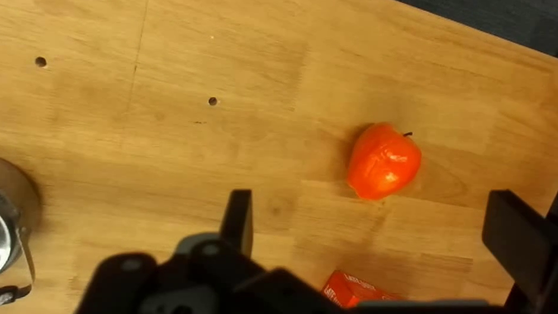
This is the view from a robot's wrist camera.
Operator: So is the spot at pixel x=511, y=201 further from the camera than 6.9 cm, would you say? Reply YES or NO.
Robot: YES.
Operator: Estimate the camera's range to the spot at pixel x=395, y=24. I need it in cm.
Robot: Approx. 47.6 cm.
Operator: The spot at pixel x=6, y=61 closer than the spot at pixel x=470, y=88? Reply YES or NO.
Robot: YES.
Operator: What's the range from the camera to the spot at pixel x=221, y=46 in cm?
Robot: Approx. 44.0 cm.
